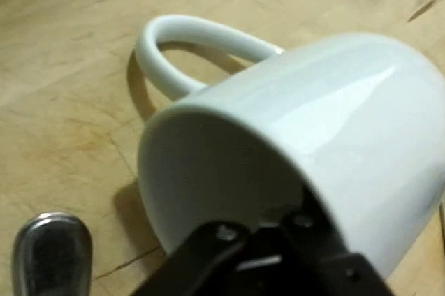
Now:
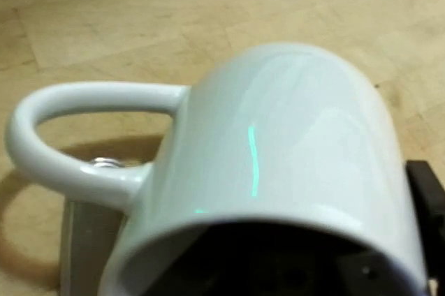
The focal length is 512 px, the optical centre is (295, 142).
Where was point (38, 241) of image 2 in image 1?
out of view
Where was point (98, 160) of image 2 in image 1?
[43, 216]
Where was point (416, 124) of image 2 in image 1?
hidden
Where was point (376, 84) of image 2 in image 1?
hidden
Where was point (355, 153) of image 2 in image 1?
moved
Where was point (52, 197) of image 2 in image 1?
out of view
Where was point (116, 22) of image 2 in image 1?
[30, 54]
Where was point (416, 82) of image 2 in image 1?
hidden
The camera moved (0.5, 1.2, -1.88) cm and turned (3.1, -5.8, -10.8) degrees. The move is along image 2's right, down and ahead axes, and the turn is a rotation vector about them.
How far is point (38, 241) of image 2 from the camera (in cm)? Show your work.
In image 1: out of view, so can't triangulate
Depth ≈ 17.7 cm
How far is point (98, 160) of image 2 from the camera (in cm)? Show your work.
In image 1: (43, 216)
Lens distortion: small
Corrected for the turn = (43, 216) rotated by (-3.1, 5.8, 10.8) degrees = (91, 198)
Shift in y = 198 − 160 = 38 px
Pixels from centre = 198 − 142 = 56 px
Depth = (focal length × move down − pixels from centre × move ahead) ÷ shift = (512 × 1.2 − 56 × (-1.88)) ÷ 38 = (614.4 − (-105.28)) ÷ 38 = 719.68 ÷ 38 = 18.9 cm
